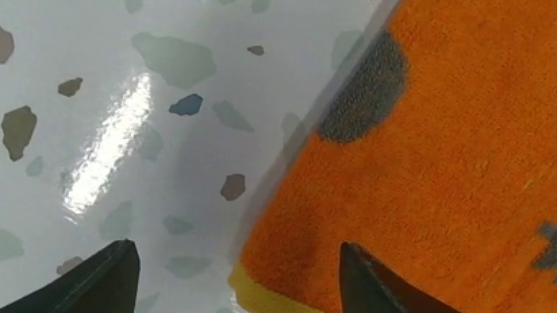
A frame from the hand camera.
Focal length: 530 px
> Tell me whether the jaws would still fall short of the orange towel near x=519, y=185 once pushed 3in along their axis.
no
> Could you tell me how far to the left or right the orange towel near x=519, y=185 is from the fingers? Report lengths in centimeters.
9.3 to the right
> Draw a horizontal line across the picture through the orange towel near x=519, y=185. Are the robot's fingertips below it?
yes
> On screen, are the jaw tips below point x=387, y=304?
no
